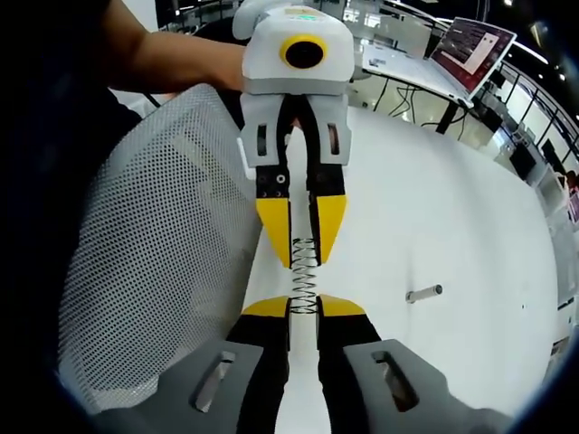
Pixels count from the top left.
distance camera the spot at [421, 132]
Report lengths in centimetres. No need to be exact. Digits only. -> 39
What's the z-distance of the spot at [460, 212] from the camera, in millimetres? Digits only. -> 268
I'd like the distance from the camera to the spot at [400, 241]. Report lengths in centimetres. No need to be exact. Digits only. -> 24
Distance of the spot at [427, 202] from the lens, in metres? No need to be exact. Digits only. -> 0.27
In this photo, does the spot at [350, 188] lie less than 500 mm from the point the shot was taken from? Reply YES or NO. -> YES
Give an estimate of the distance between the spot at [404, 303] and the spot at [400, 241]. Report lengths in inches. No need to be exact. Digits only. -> 3
